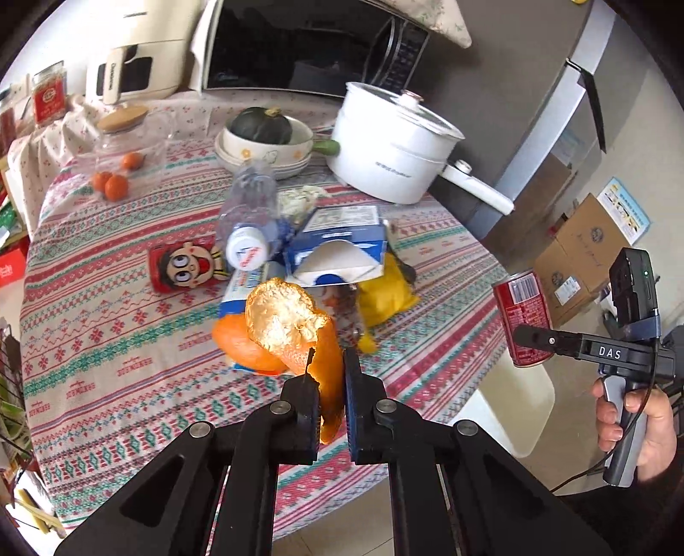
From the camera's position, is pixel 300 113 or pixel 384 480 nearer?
pixel 384 480

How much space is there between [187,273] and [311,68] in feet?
1.550

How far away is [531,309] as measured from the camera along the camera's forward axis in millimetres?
196

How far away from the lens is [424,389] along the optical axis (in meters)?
0.267

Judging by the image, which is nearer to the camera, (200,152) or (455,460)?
(455,460)

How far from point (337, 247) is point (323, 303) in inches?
2.26

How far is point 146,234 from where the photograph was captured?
0.276m

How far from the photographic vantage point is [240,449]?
5.4 centimetres

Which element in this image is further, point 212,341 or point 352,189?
point 352,189

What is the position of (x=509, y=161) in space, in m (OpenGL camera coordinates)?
(0.437, 0.319, -0.492)

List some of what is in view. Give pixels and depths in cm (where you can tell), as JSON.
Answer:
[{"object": "dark green squash", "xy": [262, 125], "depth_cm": 32.9}, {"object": "clear plastic bottle", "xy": [250, 210]}, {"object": "blue-white carton", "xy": [338, 248], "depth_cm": 22.8}, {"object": "white ceramic bowl", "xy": [261, 148], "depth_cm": 33.9}, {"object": "white electric pot", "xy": [393, 146], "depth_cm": 37.1}, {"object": "curled orange peel", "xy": [295, 329], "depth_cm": 11.8}]

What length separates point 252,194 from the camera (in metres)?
0.236

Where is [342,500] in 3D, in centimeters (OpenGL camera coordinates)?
(0.7, -19.5, -18.4)

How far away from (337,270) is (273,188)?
13.4 cm

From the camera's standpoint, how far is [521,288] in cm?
20.3

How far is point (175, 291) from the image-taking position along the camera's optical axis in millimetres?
249

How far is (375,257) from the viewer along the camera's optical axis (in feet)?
0.699

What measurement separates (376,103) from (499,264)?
0.411 metres
